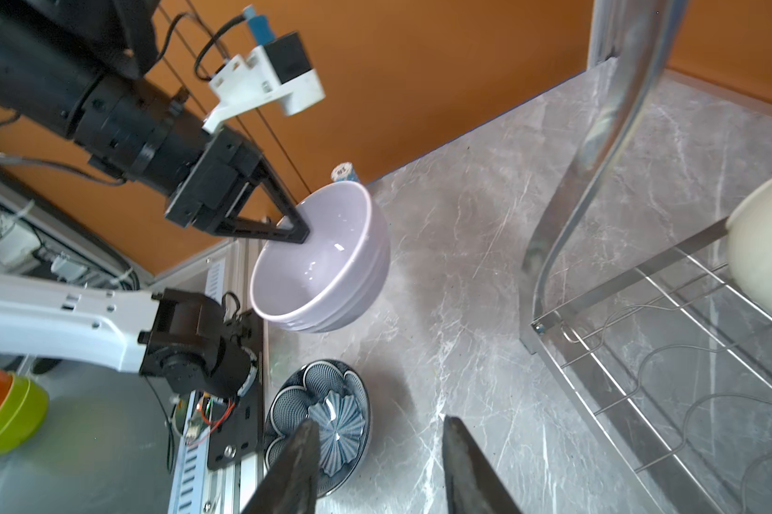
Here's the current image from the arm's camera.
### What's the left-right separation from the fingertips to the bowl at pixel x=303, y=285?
It's 6.9 cm left.

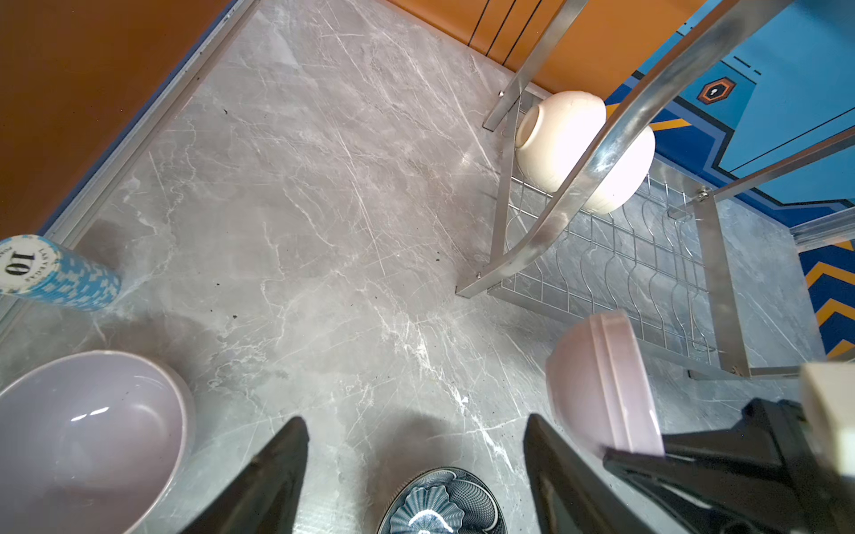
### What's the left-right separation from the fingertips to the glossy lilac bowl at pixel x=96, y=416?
It's 25.5 cm left.

